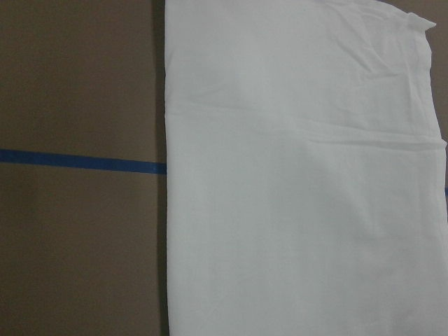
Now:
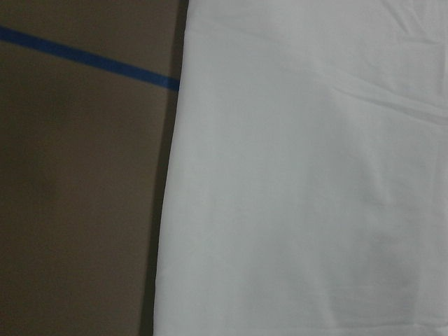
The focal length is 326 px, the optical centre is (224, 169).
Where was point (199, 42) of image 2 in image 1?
[176, 124]
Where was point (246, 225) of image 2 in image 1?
[247, 287]
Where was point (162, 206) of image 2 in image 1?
[164, 286]
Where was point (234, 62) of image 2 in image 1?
[213, 136]
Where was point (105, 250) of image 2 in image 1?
out of view
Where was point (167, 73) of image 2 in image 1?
[154, 160]
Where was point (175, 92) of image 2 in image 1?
[163, 174]
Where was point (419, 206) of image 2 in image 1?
[410, 232]
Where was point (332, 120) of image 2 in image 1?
[313, 170]
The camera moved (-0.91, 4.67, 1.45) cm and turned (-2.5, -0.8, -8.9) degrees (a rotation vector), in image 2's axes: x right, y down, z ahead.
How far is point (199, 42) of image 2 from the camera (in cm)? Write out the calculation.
Same point in image 1: (176, 124)
Lens distortion: small
With the camera's turn undone = (176, 124) rotated by (2.5, 0.8, 8.9) degrees = (189, 103)
Shift in y = 103 - 42 = 61 px
Pixels from centre = 103 - 169 = -66 px
Depth = (focal length * move down - pixels from centre * move ahead) / shift = (326 * 4.67 - (-66) * 1.45) / 61 = (1522.42 - (-95.7)) / 61 = 1618.12 / 61 = 26.5 cm
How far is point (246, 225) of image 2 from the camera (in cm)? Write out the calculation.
Same point in image 1: (247, 287)
Lens distortion: small
With the camera's turn undone = (247, 287) rotated by (2.5, 0.8, 8.9) degrees = (234, 274)
Shift in y = 274 - 225 = 49 px
Pixels from centre = 274 - 169 = 105 px
Depth = (focal length * move down - pixels from centre * move ahead) / shift = (326 * 4.67 - 105 * 1.45) / 49 = (1522.42 - 152.25) / 49 = 1370.17 / 49 = 28.0 cm
